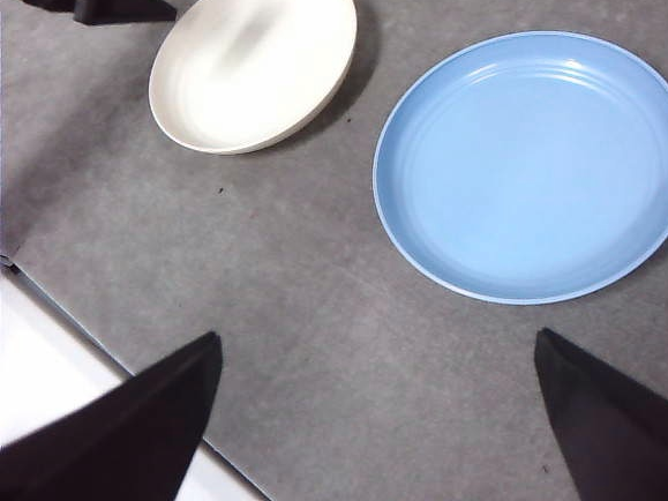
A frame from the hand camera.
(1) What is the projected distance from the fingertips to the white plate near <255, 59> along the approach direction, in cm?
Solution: Still 39.7cm.
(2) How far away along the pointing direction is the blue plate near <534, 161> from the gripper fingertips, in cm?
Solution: Looks like 24.4cm.
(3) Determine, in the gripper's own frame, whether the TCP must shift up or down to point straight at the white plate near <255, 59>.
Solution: Go up.
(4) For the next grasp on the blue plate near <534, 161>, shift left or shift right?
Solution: Easy: right.
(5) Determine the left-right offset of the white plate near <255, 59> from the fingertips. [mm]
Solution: 113mm to the left, more or less.
